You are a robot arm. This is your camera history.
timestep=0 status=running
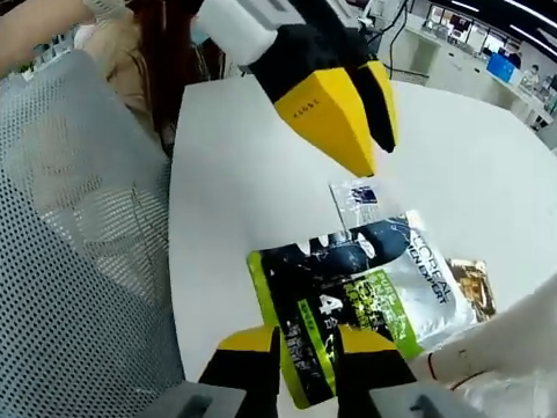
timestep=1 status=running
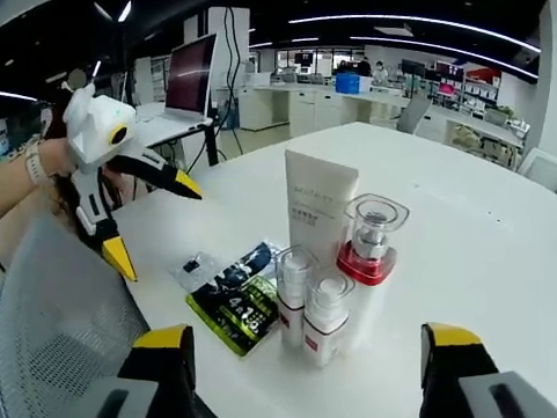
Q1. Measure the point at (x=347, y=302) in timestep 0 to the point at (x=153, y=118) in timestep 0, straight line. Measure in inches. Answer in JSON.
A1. {"estimate_in": 19.2}

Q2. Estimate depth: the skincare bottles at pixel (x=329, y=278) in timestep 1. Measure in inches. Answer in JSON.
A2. {"estimate_in": 6.3}

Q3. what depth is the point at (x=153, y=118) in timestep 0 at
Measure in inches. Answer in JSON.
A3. {"estimate_in": 17.1}

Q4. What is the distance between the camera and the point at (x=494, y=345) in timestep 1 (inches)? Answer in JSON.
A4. {"estimate_in": 6.8}

